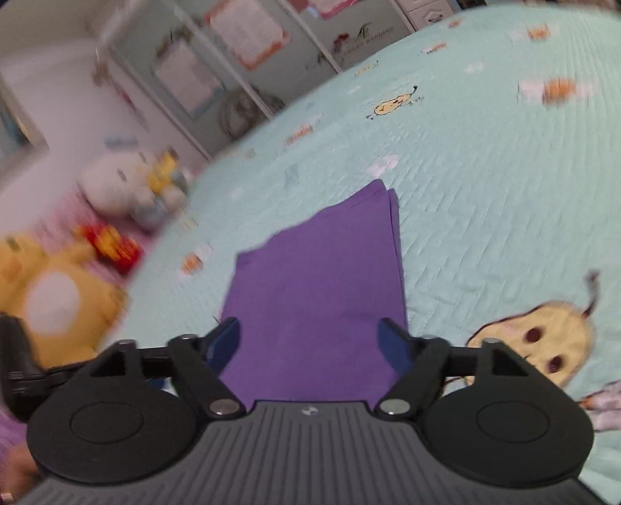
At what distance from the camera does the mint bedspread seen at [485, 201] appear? 249 mm.
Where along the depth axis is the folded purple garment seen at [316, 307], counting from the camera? 285 mm.
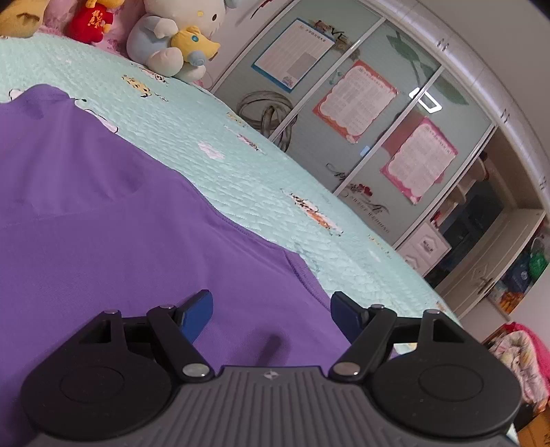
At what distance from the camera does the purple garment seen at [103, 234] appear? 118 mm.
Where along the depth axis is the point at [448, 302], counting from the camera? 2300 mm.
